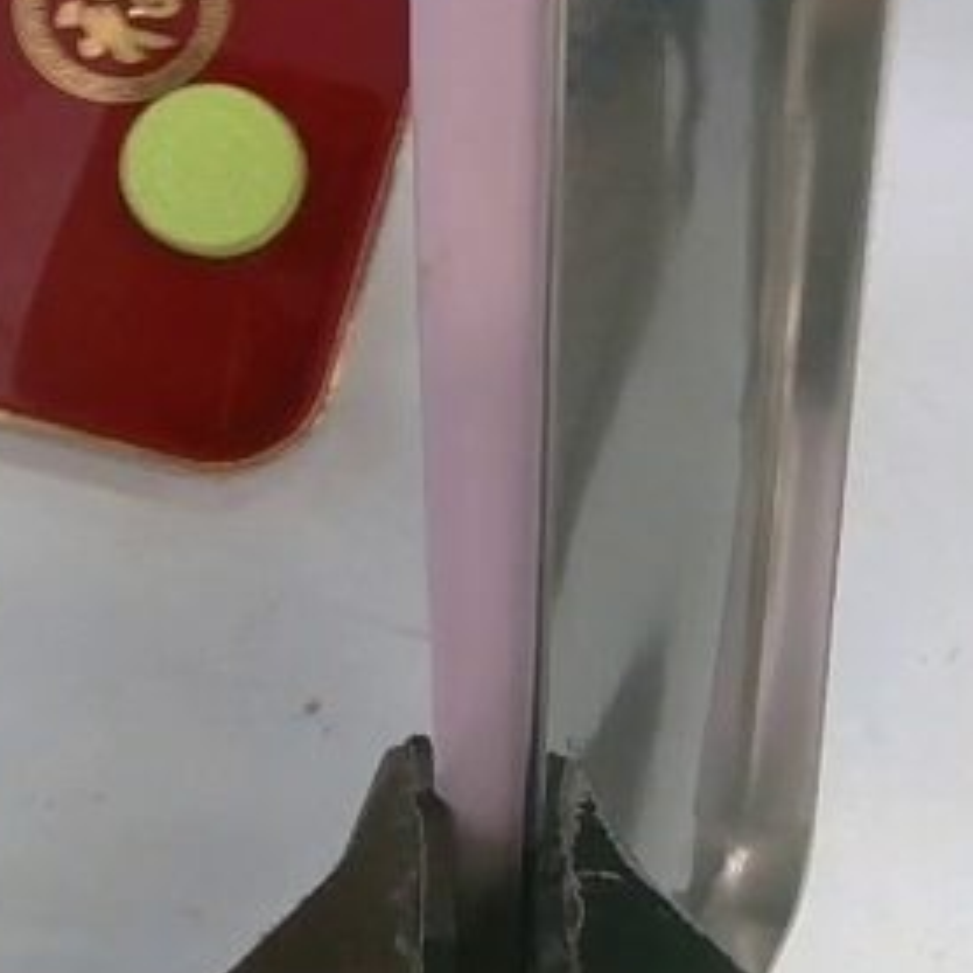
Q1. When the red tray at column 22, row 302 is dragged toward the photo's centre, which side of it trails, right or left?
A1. left

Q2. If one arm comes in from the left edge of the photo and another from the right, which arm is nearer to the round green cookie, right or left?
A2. left

